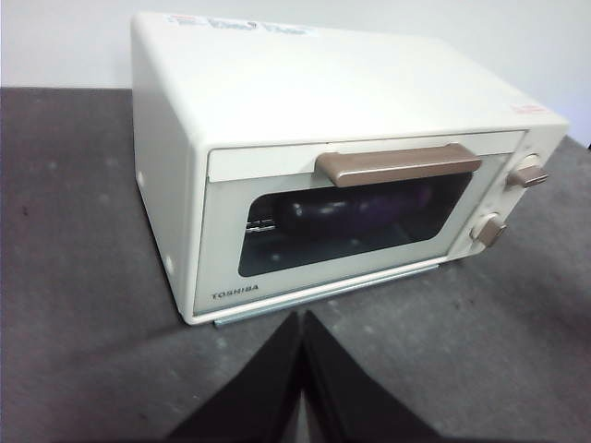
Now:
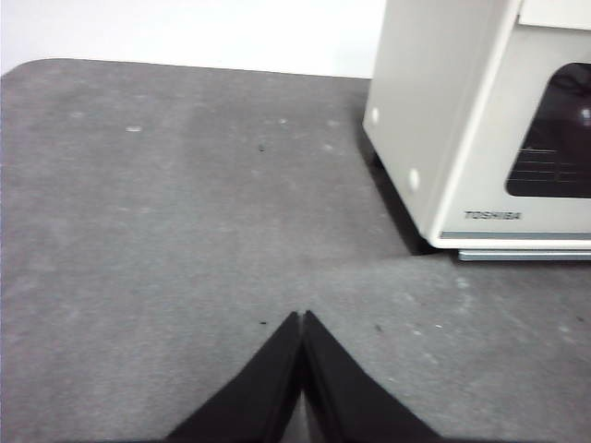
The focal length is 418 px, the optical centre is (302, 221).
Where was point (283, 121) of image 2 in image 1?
[53, 165]
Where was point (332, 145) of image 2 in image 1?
[109, 194]
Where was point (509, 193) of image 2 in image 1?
[242, 276]
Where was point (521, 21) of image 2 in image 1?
[211, 180]
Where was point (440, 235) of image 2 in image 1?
[194, 315]
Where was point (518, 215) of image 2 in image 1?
[256, 287]
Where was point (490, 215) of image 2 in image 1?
[232, 292]
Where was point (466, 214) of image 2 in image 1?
[213, 296]
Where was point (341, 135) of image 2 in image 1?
[119, 178]
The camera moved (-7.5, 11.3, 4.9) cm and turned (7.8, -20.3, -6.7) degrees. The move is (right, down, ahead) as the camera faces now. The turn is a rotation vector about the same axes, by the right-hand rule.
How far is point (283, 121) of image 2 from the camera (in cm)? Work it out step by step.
Match in image 1: (53, 165)
Lens distortion: small
Corrected for the turn = (53, 165) rotated by (-7.8, 20.3, 6.7) degrees = (230, 209)
Shift in y = 209 − 121 = 88 px
Pixels from centre = 209 − 221 = -12 px
Depth = (focal length × move down − pixels from centre × move ahead) / shift = (418 × 11.3 − (-12) × 4.9) / 88 = (4723.4 − (-58.8)) / 88 = 4782.2 / 88 = 54.3 cm
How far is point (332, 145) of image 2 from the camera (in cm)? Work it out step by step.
Match in image 1: (109, 194)
Lens distortion: small
Corrected for the turn = (109, 194) rotated by (-7.8, 20.3, 6.7) degrees = (270, 239)
Shift in y = 239 − 145 = 94 px
Pixels from centre = 239 − 221 = 18 px
Depth = (focal length × move down − pixels from centre × move ahead) / shift = (418 × 11.3 − 18 × 4.9) / 94 = (4723.4 − 88.2) / 94 = 4635.2 / 94 = 49.3 cm
